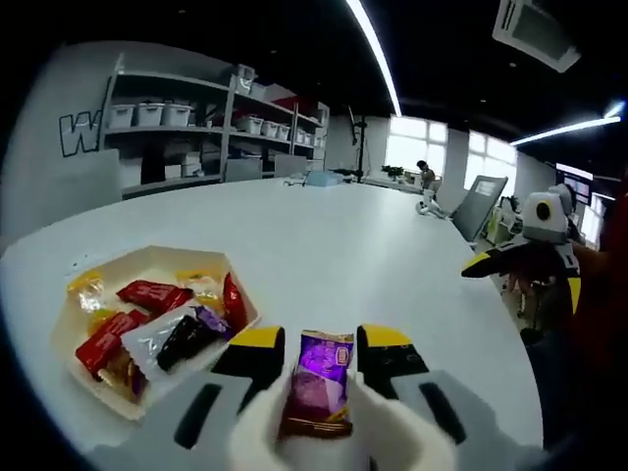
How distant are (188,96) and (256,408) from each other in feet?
9.777

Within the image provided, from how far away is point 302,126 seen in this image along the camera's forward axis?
3.988 meters

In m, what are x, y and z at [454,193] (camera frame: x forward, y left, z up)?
(4.579, -3.666, 1.147)

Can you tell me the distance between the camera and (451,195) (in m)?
4.625

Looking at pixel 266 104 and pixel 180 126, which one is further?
pixel 266 104

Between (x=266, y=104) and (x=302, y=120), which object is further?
(x=302, y=120)

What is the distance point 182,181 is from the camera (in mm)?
1786

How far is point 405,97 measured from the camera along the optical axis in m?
3.784

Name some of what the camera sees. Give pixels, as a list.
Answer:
- purple foil snack packet [319, 381]

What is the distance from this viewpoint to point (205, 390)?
0.047 metres

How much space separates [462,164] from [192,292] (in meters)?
6.100

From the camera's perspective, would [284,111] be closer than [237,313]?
No

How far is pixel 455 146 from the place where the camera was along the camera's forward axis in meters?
4.266

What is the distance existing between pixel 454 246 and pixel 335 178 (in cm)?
107.0

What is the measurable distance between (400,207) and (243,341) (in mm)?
866

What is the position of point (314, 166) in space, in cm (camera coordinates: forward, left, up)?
(462.6, 8.2, 163.7)

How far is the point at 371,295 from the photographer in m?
0.226

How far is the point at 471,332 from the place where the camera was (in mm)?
158
